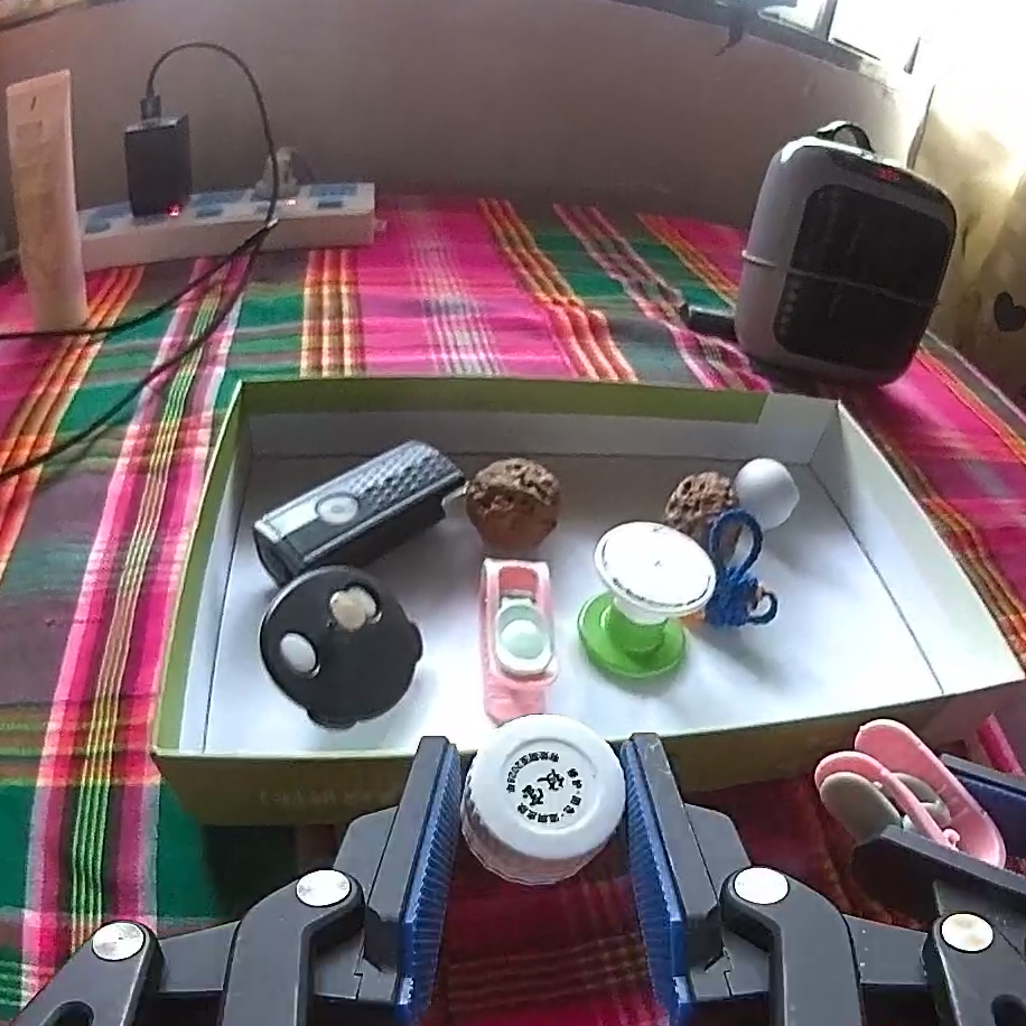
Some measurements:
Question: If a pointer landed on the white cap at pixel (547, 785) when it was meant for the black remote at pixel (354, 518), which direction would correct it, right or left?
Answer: left

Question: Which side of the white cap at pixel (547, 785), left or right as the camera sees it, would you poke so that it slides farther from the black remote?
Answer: left

